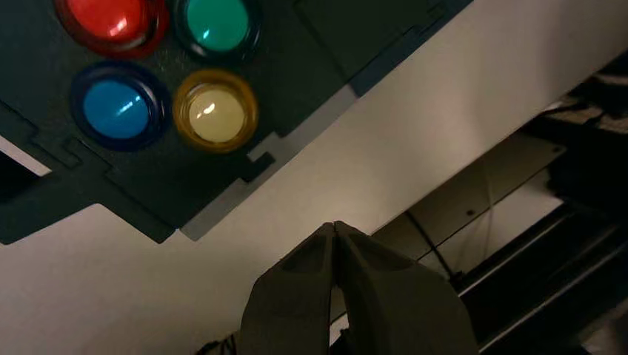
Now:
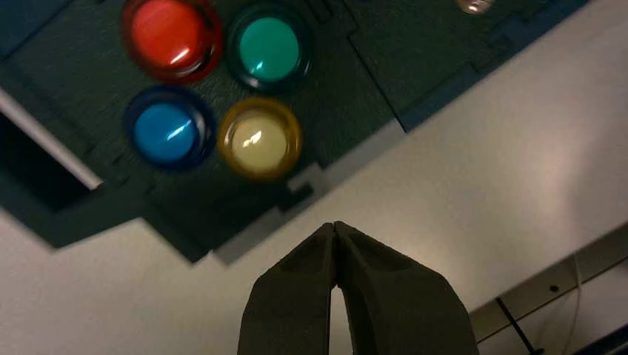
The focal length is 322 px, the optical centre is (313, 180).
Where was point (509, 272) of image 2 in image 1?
[416, 183]
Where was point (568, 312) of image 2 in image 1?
[483, 230]
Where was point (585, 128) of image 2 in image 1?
[477, 23]
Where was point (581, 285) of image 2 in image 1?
[493, 206]
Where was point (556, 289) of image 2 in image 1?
[472, 213]
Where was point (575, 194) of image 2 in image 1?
[473, 97]
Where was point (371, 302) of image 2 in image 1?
on the gripper
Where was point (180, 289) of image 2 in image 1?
hidden
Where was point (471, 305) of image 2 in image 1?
[381, 220]
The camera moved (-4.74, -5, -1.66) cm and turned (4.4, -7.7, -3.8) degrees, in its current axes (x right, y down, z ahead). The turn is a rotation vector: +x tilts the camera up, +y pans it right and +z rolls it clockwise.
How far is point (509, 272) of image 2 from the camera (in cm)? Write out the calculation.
Same point in image 1: (416, 183)
Lens distortion: small
Corrected for the turn = (416, 183) rotated by (-4.4, 7.7, 3.8) degrees = (465, 217)
Disparity in y = 217 - 272 = -55 px
Pixels from centre = 217 - 180 = 37 px
Depth = (focal length · move down - pixels from centre · move ahead) / disparity = (322 · (-5) - 37 · (-1.66)) / (-55) = (-1610 - (-61.42)) / (-55) = -1548.58 / (-55) = 28.2 cm
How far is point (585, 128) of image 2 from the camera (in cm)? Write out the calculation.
Same point in image 1: (477, 23)
Lens distortion: small
Corrected for the turn = (477, 23) rotated by (-4.4, 7.7, 3.8) degrees = (539, 54)
Disparity in y = 54 - 128 = -74 px
Pixels from centre = 54 - 180 = -126 px
Depth = (focal length · move down - pixels from centre · move ahead) / disparity = (322 · (-5) - (-126) · (-1.66)) / (-74) = (-1610 - 209.16) / (-74) = -1819.16 / (-74) = 24.6 cm
